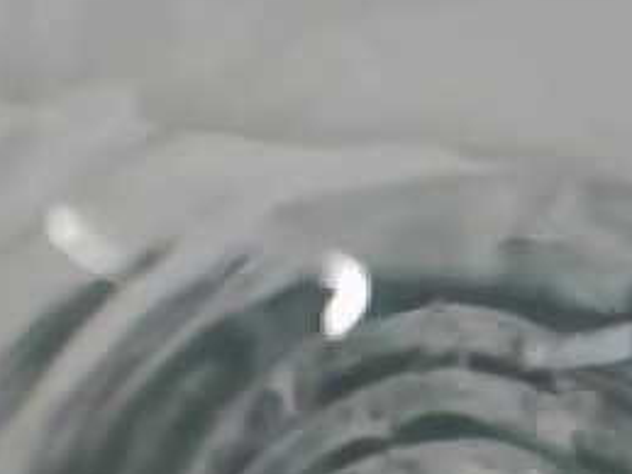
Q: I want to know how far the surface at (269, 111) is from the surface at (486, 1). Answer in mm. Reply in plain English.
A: A string stretched from the surface at (269, 111) to the surface at (486, 1) would measure 80 mm.
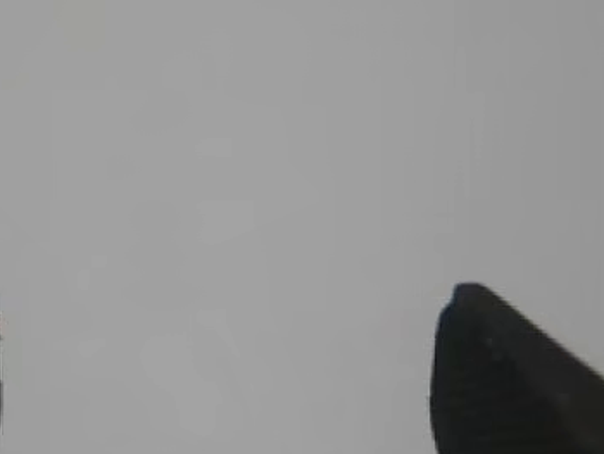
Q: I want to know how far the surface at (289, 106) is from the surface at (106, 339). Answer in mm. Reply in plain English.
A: A string stretched from the surface at (289, 106) to the surface at (106, 339) would measure 203 mm.
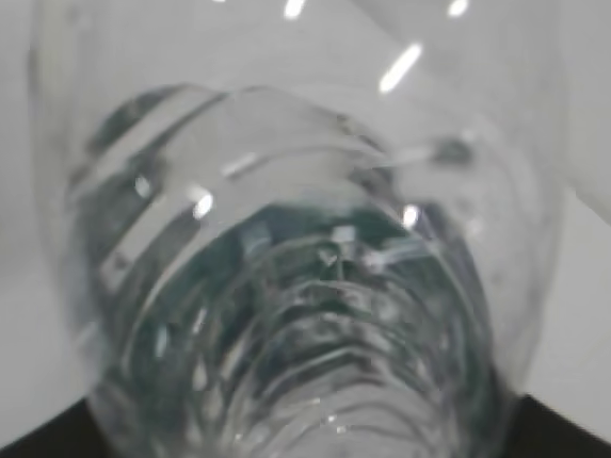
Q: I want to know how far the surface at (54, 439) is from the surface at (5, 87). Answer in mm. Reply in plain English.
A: A string stretched from the surface at (54, 439) to the surface at (5, 87) would measure 262 mm.
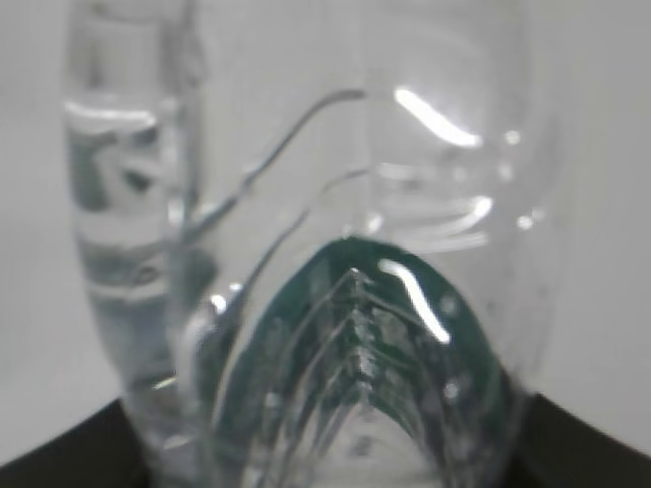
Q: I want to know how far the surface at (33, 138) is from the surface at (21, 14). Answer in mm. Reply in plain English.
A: A string stretched from the surface at (33, 138) to the surface at (21, 14) would measure 52 mm.
